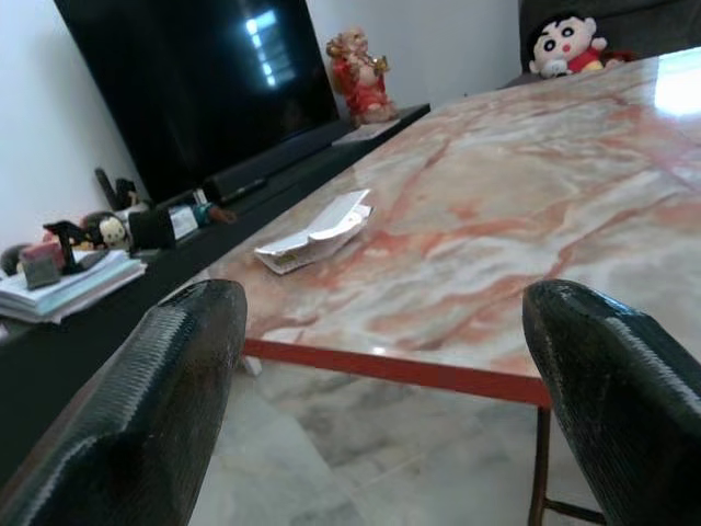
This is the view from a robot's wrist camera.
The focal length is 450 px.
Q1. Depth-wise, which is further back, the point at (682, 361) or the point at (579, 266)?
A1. The point at (579, 266)

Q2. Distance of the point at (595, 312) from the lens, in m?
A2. Roughly 0.077 m

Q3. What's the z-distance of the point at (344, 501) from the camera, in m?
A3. Roughly 0.989 m

